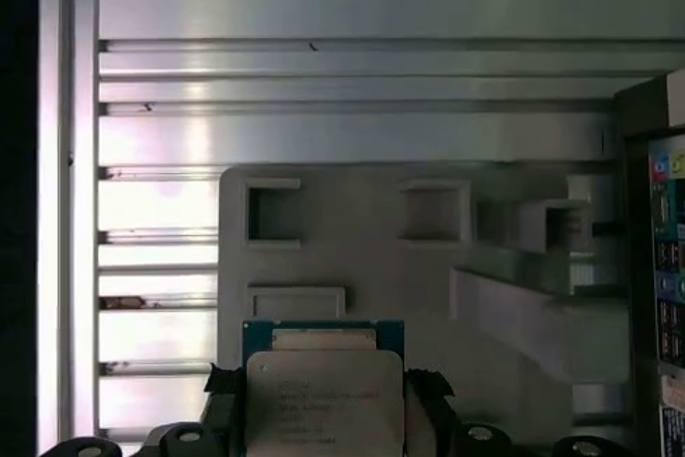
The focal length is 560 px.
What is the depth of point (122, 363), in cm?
33.9
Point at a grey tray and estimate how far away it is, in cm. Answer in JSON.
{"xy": [406, 284], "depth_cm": 33.9}
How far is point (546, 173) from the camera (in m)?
0.348
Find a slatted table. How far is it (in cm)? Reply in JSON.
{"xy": [336, 3], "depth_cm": 35.4}
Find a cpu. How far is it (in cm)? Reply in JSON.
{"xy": [323, 419], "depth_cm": 14.9}
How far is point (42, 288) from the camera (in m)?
0.336
